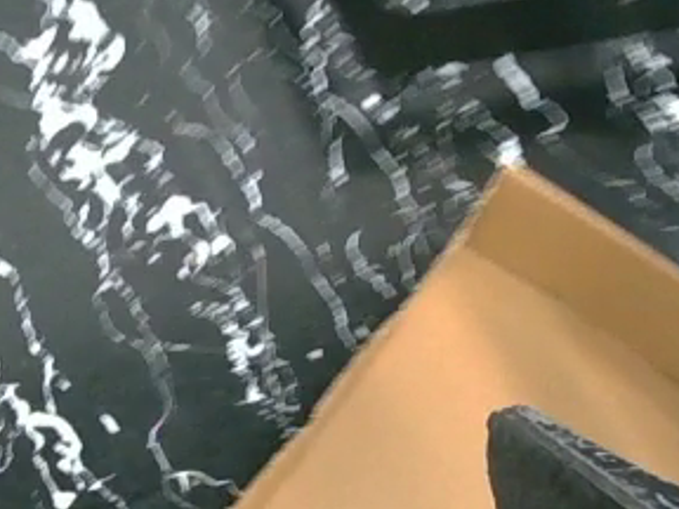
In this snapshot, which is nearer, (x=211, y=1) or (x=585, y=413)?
(x=585, y=413)

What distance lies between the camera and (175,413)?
1.334 ft

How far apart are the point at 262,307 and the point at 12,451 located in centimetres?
13.4

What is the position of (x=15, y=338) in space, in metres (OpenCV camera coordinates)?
(-0.149, 0.038, 0.408)

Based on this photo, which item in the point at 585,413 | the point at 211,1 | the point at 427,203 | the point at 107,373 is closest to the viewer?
the point at 107,373

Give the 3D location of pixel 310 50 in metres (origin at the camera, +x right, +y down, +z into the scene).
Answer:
(-0.018, -0.116, 0.535)

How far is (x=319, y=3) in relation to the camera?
55.5cm

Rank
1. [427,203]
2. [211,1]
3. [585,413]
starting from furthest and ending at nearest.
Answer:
[211,1] > [427,203] > [585,413]

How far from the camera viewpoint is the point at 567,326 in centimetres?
47.4

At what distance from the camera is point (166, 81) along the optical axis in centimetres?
50.2

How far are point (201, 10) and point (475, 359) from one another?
25.4 centimetres

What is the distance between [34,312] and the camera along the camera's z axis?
0.416 m

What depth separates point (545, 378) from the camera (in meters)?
0.456

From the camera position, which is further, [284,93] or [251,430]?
[284,93]

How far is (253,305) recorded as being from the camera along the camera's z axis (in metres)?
0.443

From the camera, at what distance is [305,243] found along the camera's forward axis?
0.467 meters

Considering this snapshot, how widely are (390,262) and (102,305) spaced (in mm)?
146

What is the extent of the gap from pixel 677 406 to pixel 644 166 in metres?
0.147

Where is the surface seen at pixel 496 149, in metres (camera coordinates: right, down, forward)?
(0.086, -0.058, 0.526)

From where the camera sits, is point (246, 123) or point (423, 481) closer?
point (423, 481)

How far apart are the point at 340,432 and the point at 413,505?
4.5 centimetres

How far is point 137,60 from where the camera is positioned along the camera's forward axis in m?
0.506

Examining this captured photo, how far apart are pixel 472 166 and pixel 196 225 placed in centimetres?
15.8
